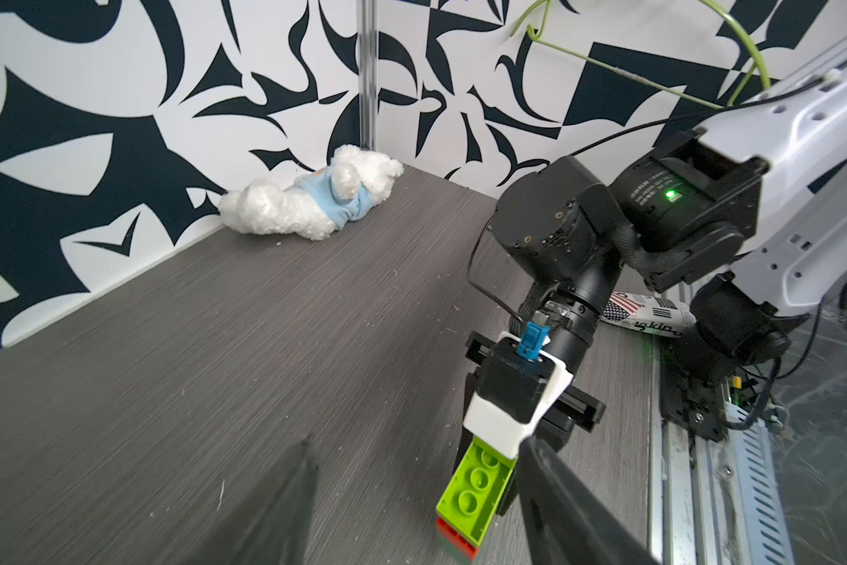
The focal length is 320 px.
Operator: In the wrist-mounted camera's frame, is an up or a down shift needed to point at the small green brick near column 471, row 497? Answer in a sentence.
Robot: Head down to aim at the small green brick near column 471, row 497.
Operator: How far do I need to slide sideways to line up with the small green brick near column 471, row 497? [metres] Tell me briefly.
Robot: Looks like 0.040 metres right.
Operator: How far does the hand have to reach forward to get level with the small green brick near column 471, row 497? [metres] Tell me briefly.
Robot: Close to 0.066 metres.
